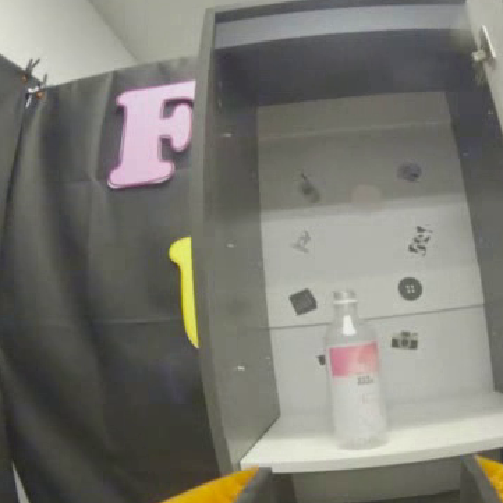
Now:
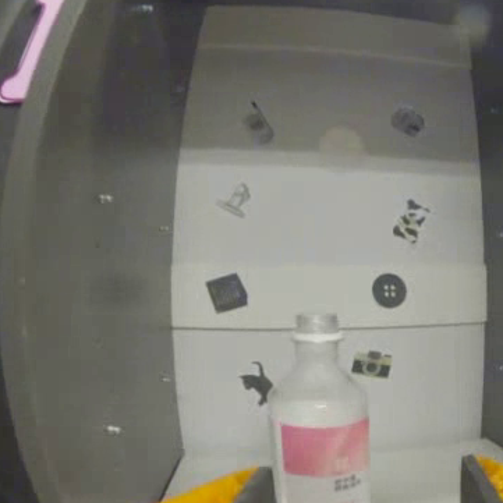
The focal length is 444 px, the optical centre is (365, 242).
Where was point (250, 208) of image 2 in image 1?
[311, 246]
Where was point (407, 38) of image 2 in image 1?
[401, 109]
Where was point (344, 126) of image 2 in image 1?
[366, 182]
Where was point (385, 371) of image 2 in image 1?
[414, 344]
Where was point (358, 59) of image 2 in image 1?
[369, 132]
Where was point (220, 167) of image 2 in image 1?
[288, 221]
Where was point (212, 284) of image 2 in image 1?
[293, 297]
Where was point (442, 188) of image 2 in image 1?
[441, 214]
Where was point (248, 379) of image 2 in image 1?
[323, 356]
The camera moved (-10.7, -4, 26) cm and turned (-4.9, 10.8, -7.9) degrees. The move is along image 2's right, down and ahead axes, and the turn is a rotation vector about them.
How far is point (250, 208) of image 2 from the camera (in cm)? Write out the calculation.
In image 1: (311, 246)
Lens distortion: too large to triangulate
Estimated depth ~ 52.1 cm
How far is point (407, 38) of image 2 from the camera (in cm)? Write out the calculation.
In image 1: (401, 109)
Lens distortion: too large to triangulate
Estimated depth ~ 60.9 cm
